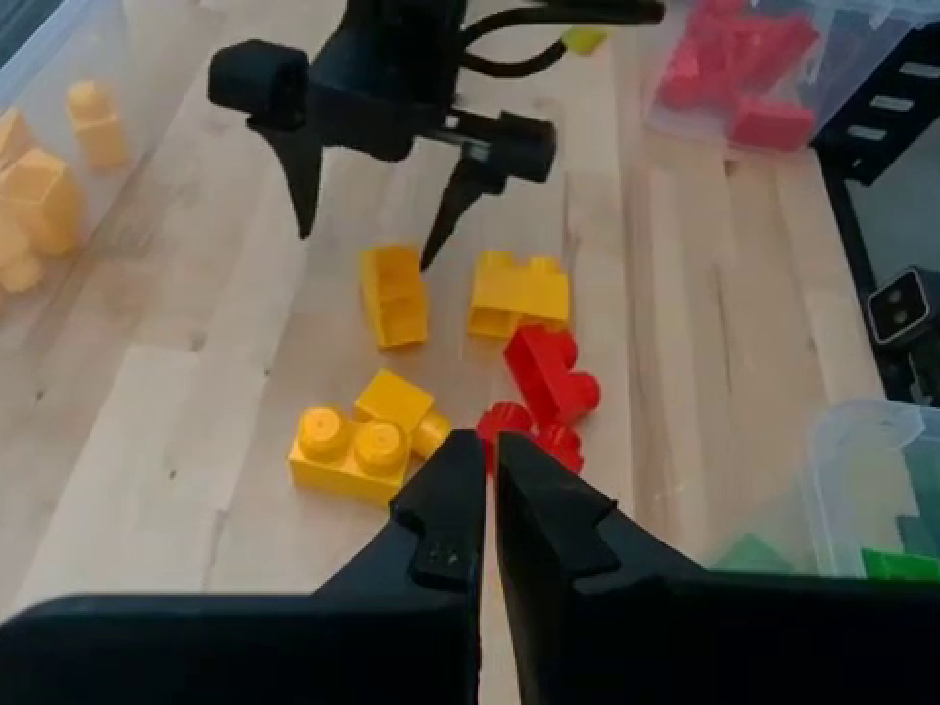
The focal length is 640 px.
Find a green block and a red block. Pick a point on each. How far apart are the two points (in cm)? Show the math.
Green block: at (749, 557), depth ≈ 32.6 cm
Red block: at (541, 353), depth ≈ 40.1 cm
Offset across the image ≈ 14.1 cm
Depth offset = 40.1 − 32.6 = 7.5 cm
Straight-line distance = √(offset across the image² + depth offset²) = √(14.1² + 7.5²) = 16.0 cm
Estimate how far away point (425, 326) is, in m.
0.425
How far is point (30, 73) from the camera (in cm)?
33.7
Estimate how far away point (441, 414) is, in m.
0.386
